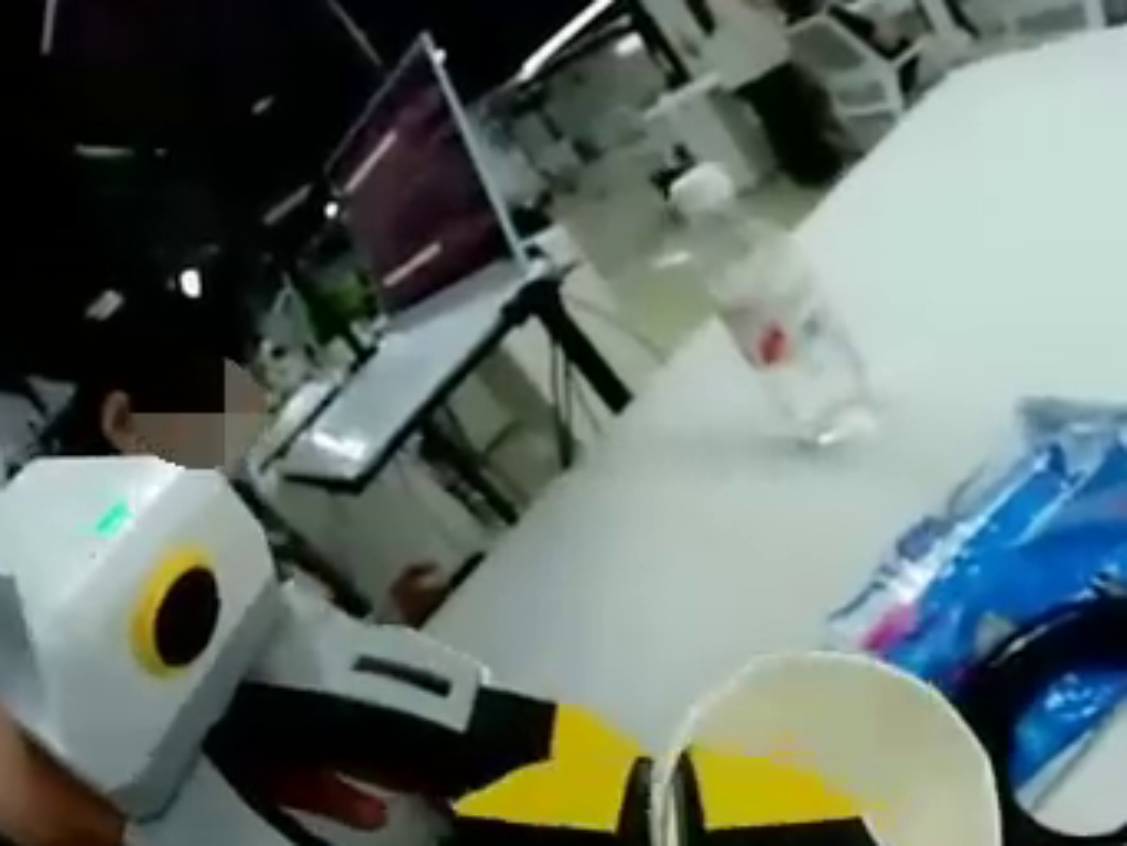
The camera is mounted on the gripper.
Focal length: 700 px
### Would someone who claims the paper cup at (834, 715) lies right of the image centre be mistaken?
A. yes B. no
B.

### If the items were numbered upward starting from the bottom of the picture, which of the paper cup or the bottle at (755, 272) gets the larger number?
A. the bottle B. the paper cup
A.

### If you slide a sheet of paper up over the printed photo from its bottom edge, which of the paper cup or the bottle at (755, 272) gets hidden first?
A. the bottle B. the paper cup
B.

